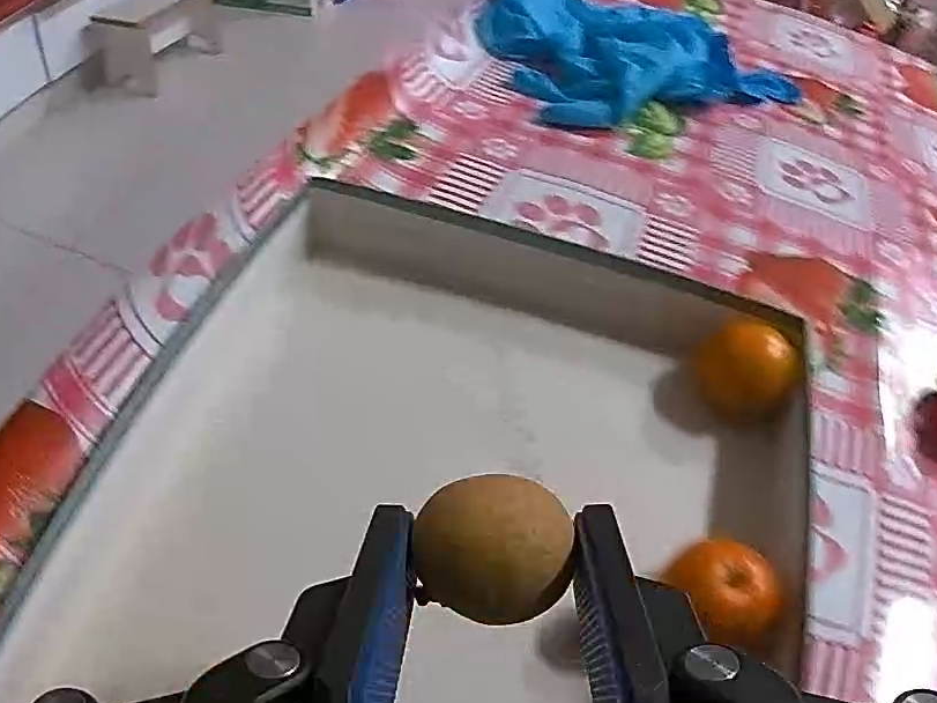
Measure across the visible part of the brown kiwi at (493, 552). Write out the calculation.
Actual size ~ 2.4 cm
Edge pixels: (493, 474), (493, 626)
Size in the image = 626 - 474 = 152 px
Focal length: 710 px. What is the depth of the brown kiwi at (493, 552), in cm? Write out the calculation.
Depth = focal length * actual size / size in the image = 710 * 2.4 / 152 = 11.2 cm
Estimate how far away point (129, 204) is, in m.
1.188
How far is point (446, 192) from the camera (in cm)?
34.7
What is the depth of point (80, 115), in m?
1.360
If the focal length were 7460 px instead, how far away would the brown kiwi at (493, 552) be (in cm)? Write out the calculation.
Depth = focal length * actual size / size in the image = 7460 * 2.4 / 152 = 117.8 cm
